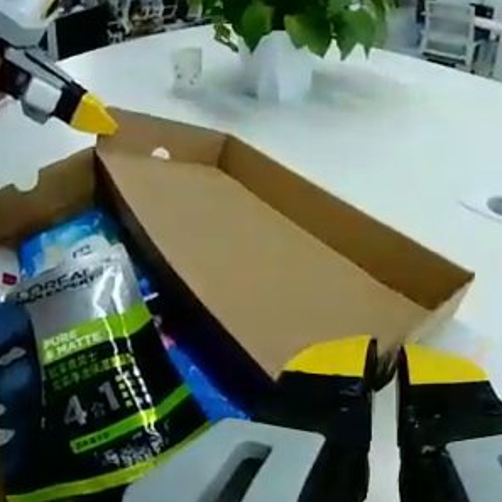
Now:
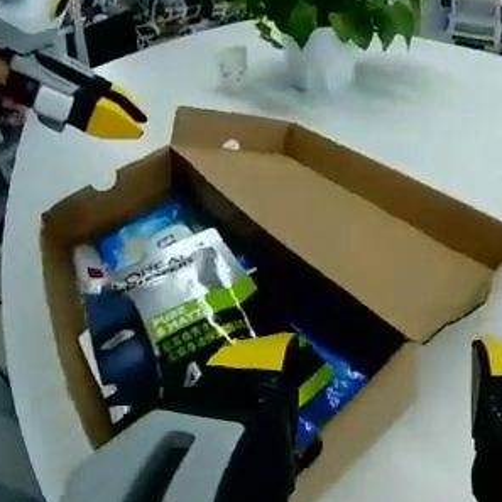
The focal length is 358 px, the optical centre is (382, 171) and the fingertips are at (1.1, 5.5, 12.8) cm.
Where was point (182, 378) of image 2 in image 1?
[64, 410]
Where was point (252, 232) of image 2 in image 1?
[154, 254]
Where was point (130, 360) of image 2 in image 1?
[20, 382]
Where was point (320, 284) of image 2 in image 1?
[207, 322]
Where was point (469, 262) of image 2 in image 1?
[402, 301]
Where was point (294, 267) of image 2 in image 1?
[185, 300]
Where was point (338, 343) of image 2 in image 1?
[231, 388]
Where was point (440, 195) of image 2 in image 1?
[376, 224]
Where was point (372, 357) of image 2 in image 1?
[263, 404]
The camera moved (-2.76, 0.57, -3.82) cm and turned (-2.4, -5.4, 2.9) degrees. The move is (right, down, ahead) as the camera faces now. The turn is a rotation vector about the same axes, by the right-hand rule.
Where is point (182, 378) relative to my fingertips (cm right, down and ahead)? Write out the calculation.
In image 1: (64, 410)
Lens distortion: too large to triangulate
Estimated depth ≈ 13.8 cm
Right of the camera ≈ -10.1 cm
Down from the camera ≈ 10.5 cm
Offset = (right, down, depth) − fingertips = (-10.1, 10.5, 13.8) − (1.1, 5.5, 12.8) = (-11.2, 5.0, 1.0) cm
Between the fingers? no
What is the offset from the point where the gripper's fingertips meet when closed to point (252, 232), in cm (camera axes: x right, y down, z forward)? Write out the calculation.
In image 1: (154, 254)
Lens distortion: too large to triangulate
Estimated depth ≈ 22.2 cm
Right of the camera ≈ -8.5 cm
Down from the camera ≈ 4.0 cm
Offset = (right, down, depth) − fingertips = (-8.5, 4.0, 22.2) − (1.1, 5.5, 12.8) = (-9.6, -1.5, 9.4) cm
Between the fingers? no
